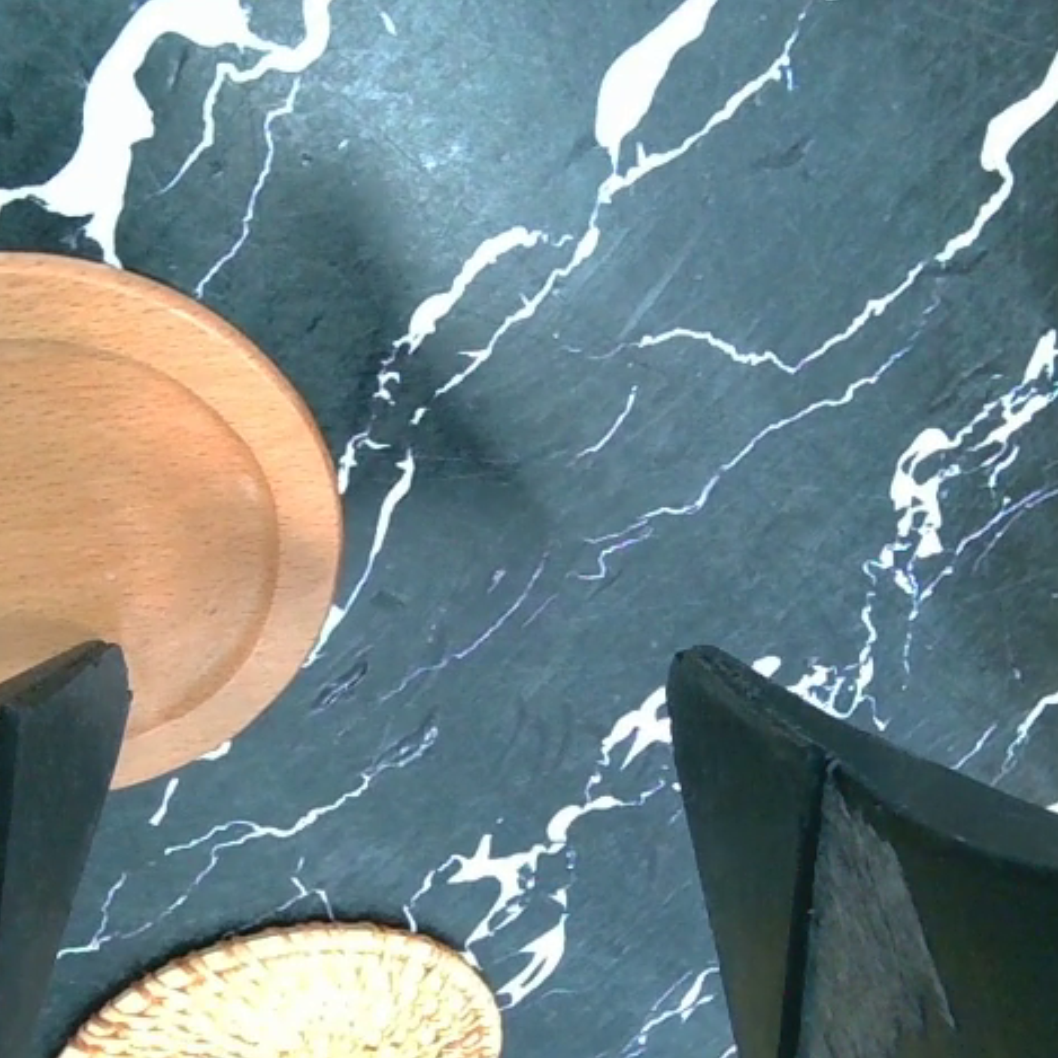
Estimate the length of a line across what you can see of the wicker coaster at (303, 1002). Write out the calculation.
Real size ≈ 8.8 cm
Edges: (109, 1002), (495, 1002)
Apparent size = 495 − 109 = 386 px
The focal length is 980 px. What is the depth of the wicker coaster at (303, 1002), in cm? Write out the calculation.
Depth = focal length × real size ÷ apparent size = 980 × 8.8 ÷ 386 = 22.3 cm
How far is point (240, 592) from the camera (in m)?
0.15
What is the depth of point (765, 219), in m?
0.16
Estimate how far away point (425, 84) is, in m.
0.14
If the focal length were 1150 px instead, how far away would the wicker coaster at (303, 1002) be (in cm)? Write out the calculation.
Depth = focal length × real size ÷ apparent size = 1150 × 8.8 ÷ 386 = 26.2 cm
